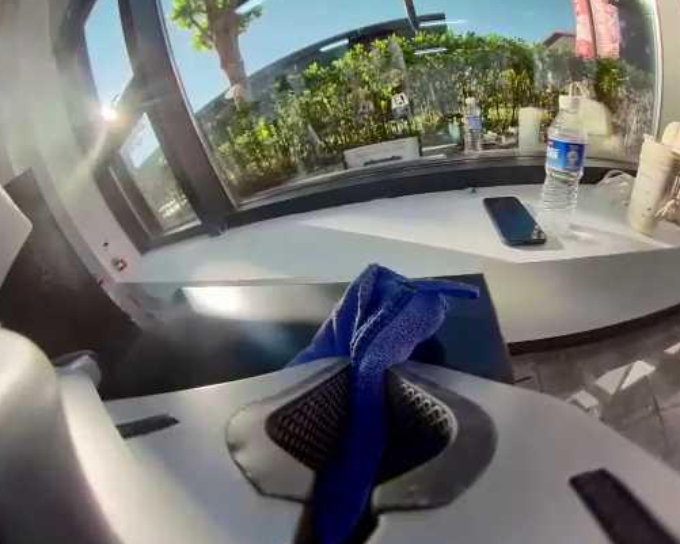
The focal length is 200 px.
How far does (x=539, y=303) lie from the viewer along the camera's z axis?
11.29 inches

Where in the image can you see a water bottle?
(561, 171)

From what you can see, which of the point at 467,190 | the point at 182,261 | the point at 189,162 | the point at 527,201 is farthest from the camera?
the point at 182,261

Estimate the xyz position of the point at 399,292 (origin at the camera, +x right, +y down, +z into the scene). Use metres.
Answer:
(0.032, 0.011, 0.109)

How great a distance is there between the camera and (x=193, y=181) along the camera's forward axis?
2.030 feet

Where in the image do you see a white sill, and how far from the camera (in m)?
(372,232), 0.428 m

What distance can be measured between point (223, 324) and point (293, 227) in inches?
16.21

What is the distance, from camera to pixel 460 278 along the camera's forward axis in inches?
5.88

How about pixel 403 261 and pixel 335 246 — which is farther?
pixel 335 246

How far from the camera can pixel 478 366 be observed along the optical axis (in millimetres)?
101

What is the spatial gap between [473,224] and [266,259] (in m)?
0.460

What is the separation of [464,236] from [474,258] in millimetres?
58

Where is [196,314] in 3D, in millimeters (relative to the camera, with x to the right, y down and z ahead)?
(-181, 54, 235)

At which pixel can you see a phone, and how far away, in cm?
[515,220], 29.6 cm

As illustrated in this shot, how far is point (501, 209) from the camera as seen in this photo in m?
0.331

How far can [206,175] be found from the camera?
0.666 m

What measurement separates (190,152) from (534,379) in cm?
130.5

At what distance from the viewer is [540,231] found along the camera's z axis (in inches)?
10.02

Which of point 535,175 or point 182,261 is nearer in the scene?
point 535,175

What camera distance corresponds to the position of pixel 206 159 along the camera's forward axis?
0.654 metres
